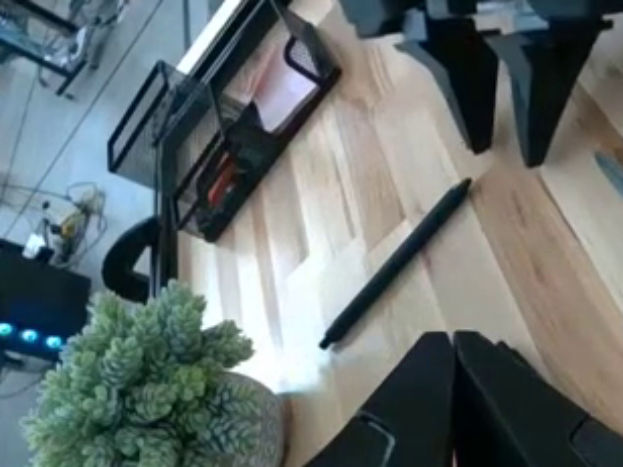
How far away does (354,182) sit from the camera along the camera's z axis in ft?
1.561

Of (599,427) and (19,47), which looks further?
(19,47)

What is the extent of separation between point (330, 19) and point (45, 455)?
0.428 meters

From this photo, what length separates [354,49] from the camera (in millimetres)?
550

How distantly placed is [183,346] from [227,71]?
0.434m

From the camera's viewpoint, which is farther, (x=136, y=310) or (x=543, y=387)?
(x=136, y=310)

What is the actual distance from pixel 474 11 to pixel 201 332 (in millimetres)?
236

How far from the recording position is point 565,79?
0.302 meters

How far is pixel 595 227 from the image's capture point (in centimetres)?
29.4

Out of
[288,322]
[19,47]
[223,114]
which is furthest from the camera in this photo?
[19,47]

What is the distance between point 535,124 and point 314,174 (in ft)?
0.791

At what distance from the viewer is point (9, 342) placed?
3343 mm

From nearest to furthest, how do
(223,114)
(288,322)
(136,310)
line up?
1. (136,310)
2. (288,322)
3. (223,114)

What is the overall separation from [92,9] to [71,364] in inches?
228.90

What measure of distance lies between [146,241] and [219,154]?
13.0cm

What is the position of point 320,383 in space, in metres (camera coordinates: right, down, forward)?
(0.007, 0.096, 0.421)

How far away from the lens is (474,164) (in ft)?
1.243

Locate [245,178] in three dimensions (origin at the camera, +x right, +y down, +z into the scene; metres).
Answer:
(-0.056, -0.048, 0.598)

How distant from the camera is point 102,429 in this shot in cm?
36.0

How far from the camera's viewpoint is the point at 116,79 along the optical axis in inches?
186.61

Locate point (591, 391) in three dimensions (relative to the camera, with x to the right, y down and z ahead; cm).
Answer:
(12.0, 6.8, 26.5)

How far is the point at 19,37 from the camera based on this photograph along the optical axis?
529.6cm

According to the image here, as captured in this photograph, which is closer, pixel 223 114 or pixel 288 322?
pixel 288 322
